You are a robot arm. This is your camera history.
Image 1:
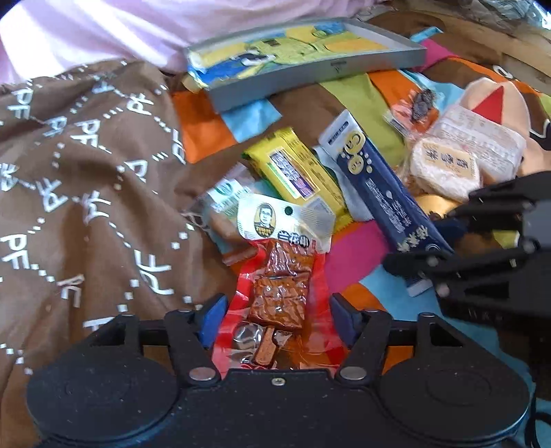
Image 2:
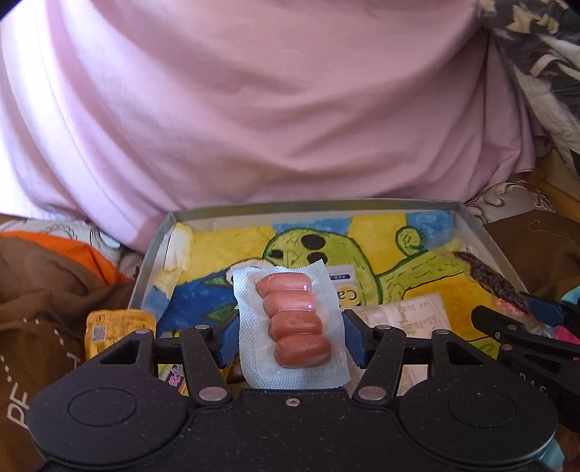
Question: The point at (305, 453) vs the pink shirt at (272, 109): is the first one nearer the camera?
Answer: yes

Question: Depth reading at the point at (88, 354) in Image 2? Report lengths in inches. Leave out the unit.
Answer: 5.8

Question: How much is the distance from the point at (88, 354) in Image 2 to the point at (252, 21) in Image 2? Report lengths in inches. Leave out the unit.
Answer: 13.3

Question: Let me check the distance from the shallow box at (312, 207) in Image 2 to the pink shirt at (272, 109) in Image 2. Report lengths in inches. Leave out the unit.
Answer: 4.5

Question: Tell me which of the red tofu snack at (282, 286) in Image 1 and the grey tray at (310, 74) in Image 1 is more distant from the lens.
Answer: grey tray

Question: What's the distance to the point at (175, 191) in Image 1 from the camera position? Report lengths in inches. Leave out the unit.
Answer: 8.7

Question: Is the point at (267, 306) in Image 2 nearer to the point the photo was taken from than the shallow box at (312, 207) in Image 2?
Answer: yes

